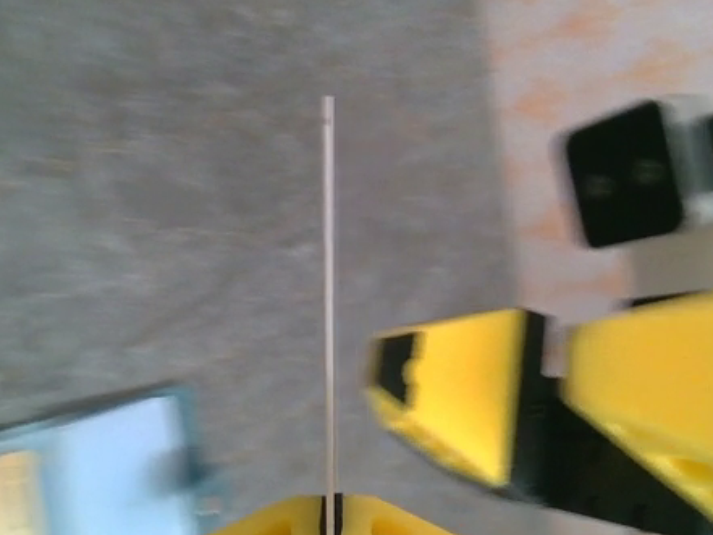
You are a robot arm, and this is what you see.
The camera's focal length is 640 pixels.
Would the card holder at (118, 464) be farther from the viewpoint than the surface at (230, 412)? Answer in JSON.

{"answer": false}

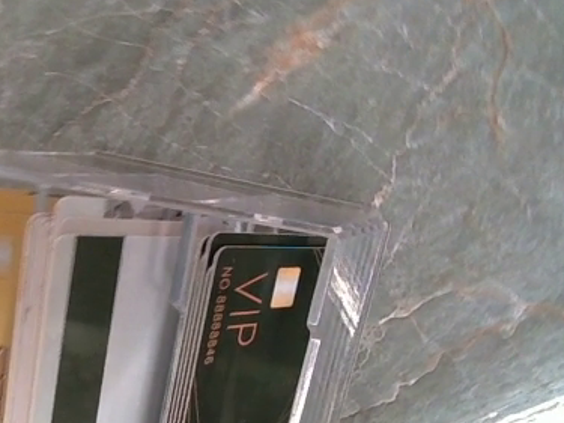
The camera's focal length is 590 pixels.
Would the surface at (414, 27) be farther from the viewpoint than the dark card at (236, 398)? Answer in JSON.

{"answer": true}

